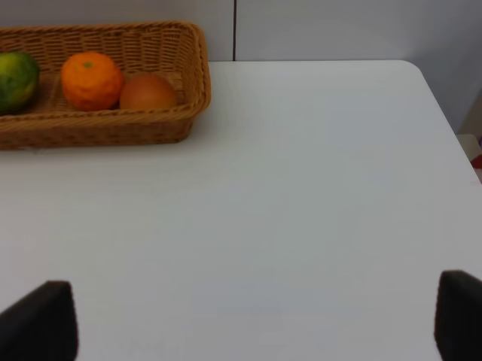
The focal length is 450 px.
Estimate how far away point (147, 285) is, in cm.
41.3
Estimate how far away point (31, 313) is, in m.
0.10
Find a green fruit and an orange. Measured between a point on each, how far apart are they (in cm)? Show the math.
Green fruit: at (19, 68), depth ≈ 52.0 cm
Orange: at (93, 79), depth ≈ 52.3 cm
Difference across the image ≈ 8.3 cm
Depth difference = 52.3 − 52.0 = 0.3 cm
Distance = √(difference across the image² + depth difference²) = √(8.3² + 0.3²) = 8.3 cm
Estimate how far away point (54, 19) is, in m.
0.60
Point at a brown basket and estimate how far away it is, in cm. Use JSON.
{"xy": [168, 49], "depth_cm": 61.4}
